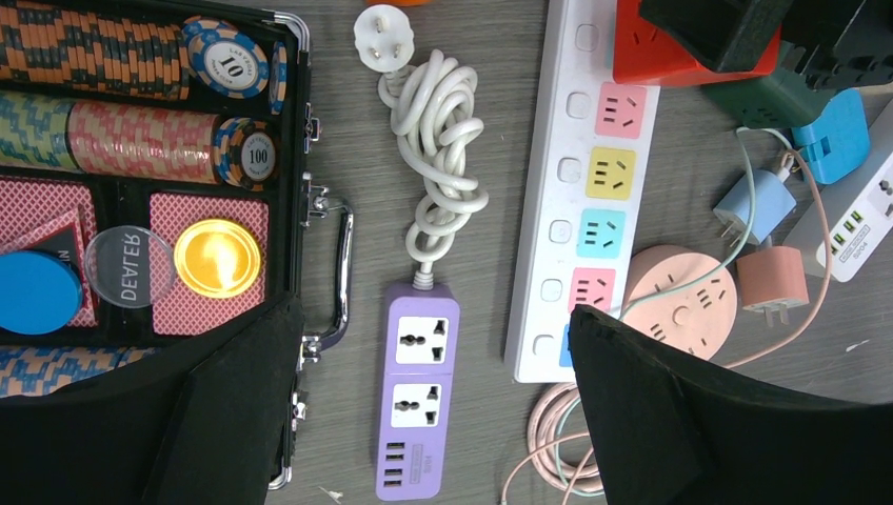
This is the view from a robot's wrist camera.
Prompt: If air were blown at the light blue plug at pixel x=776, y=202 from the photo's middle outward, which way would the light blue plug be pushed, right or left?
Response: right

Prompt: Moving rightward in the image from the light blue plug, is the gripper heading toward or away from the purple power strip?
Response: away from

Prompt: In a NumPy image array indexed as img[row, col] with row 0 at the top, is the row index of the light blue plug smaller than that of the purple power strip?
Response: yes

